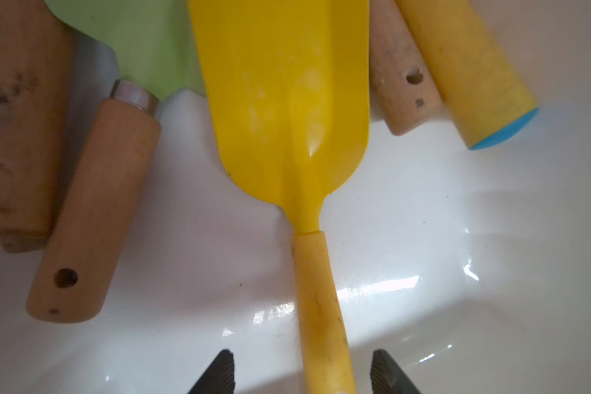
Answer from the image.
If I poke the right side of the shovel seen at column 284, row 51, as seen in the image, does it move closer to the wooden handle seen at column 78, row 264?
Yes
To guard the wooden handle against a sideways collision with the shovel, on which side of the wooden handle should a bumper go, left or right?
Right
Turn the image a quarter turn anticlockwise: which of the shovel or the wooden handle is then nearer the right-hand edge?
The wooden handle
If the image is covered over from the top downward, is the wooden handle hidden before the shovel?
No
